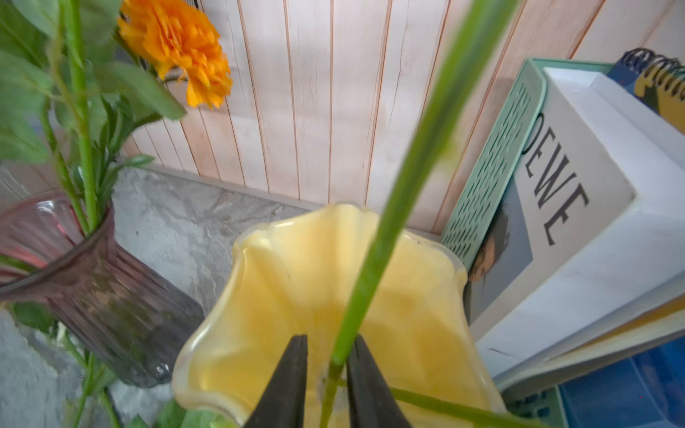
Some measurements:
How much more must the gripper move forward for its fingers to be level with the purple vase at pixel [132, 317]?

3.6 inches

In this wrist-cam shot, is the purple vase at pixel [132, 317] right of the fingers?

no

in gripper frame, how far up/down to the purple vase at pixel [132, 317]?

down by 3.6 inches

